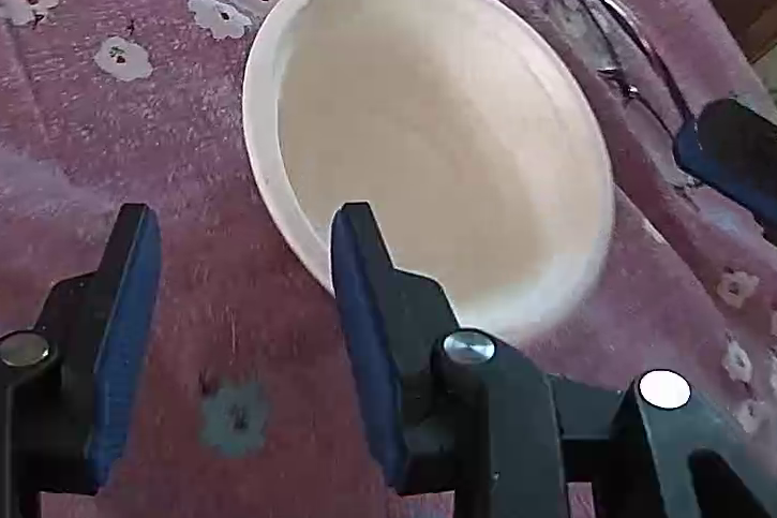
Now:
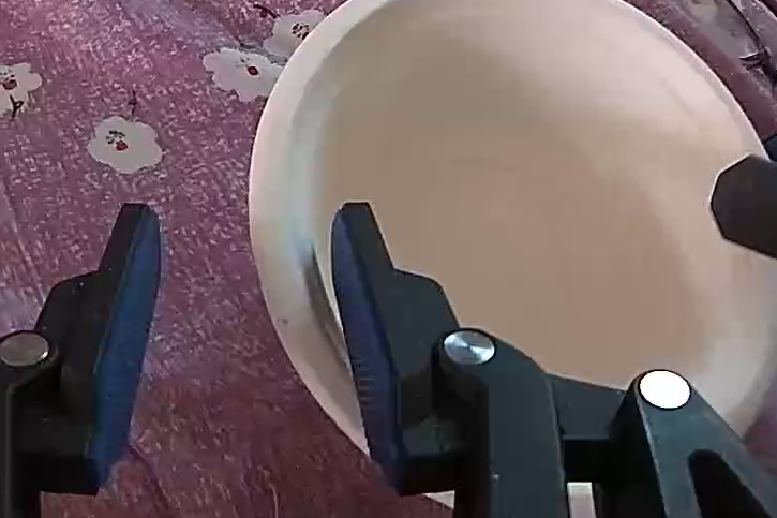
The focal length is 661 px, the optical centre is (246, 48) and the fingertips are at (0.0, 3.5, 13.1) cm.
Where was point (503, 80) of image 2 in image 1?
[418, 61]
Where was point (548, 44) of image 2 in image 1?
[456, 38]
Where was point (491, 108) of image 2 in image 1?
[407, 81]
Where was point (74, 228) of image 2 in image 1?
[83, 119]
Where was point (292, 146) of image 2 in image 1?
[267, 90]
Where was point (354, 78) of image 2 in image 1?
[306, 40]
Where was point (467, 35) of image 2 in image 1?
[395, 21]
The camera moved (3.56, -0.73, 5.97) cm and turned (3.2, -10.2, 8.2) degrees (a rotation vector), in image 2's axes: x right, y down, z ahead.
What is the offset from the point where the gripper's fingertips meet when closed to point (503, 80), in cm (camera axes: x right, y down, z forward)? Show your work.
Same point in image 1: (418, 61)
Lens distortion: too large to triangulate
Estimated depth ≈ 14.5 cm
Right of the camera ≈ 5.9 cm
Down from the camera ≈ 0.7 cm
From the fingertips = (right, down, depth) − fingertips = (5.9, 0.7, 14.5) − (0.0, 3.5, 13.1) = (5.9, -2.8, 1.4) cm
Between the fingers? no
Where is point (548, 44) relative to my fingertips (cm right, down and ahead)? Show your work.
Same point in image 1: (456, 38)
Lens distortion: too large to triangulate
Estimated depth ≈ 14.3 cm
Right of the camera ≈ 7.0 cm
Down from the camera ≈ -0.1 cm
From the fingertips = (right, down, depth) − fingertips = (7.0, -0.1, 14.3) − (0.0, 3.5, 13.1) = (7.0, -3.6, 1.2) cm
Between the fingers? no
